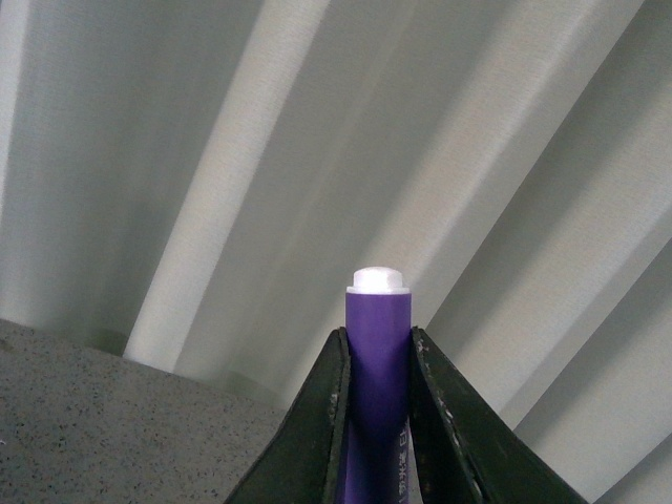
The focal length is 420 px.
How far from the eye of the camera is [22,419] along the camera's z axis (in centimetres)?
27.2

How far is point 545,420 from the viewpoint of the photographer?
0.461 meters

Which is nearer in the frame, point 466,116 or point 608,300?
point 466,116

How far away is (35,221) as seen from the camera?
30.2 cm

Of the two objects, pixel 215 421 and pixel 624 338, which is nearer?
pixel 215 421

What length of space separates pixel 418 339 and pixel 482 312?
1.118 ft

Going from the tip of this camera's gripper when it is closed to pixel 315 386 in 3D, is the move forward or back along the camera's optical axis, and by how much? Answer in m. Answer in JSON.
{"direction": "back", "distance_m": 0.024}

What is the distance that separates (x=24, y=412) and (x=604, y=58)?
1.539ft

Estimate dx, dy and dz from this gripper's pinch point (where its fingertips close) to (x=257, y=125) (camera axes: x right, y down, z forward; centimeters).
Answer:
(-6.3, -11.3, 18.7)

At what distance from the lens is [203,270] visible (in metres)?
0.331

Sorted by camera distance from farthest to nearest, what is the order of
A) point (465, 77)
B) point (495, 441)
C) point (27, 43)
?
1. point (465, 77)
2. point (27, 43)
3. point (495, 441)

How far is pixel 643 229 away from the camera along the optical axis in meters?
0.343

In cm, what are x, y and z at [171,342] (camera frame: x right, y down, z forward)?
(-14.1, 7.3, 35.8)

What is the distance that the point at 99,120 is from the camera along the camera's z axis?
0.291 meters

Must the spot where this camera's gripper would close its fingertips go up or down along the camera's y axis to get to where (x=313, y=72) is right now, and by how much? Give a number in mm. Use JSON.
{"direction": "up", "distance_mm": 147}

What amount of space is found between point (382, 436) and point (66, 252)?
0.330 m

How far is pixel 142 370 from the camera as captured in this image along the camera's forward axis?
1.187ft

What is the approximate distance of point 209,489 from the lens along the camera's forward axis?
0.957 feet

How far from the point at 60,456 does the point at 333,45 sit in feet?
1.049

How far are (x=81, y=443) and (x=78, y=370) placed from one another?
2.78 inches

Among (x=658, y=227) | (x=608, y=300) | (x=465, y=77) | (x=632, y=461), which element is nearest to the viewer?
(x=465, y=77)

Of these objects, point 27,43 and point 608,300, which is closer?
point 27,43

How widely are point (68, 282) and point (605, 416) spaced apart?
0.538m

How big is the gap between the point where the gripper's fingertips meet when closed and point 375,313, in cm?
1.5

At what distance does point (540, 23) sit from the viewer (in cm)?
28.1

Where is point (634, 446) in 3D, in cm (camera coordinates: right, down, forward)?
(31.8, 20.1, 44.3)

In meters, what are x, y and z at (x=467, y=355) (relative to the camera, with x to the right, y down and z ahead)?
(0.132, 0.097, 0.419)
